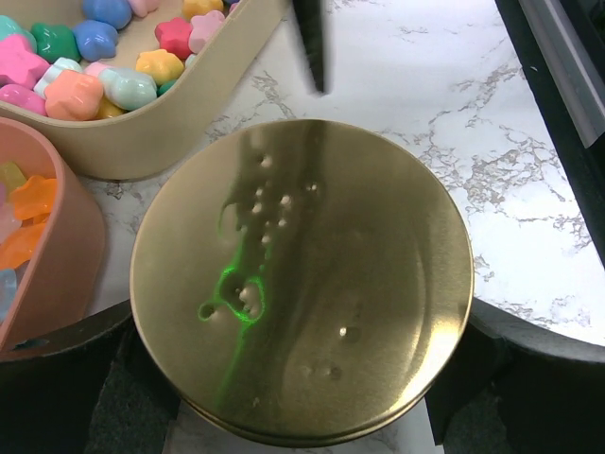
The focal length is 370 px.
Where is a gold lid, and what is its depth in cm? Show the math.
Pixel: (301, 270)
Edges: (208, 419), (392, 143)
Span in the image = sqrt((392 - 208)^2 + (419 - 143)^2) = 332 px
True span: about 8.0 cm
Distance from the camera = focal length * true span / span in the image = 370 * 8.0 / 332 = 8.9 cm
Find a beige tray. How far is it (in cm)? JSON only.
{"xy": [137, 144], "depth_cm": 14.8}
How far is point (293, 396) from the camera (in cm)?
7.2
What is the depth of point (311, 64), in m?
0.090
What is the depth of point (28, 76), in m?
0.155
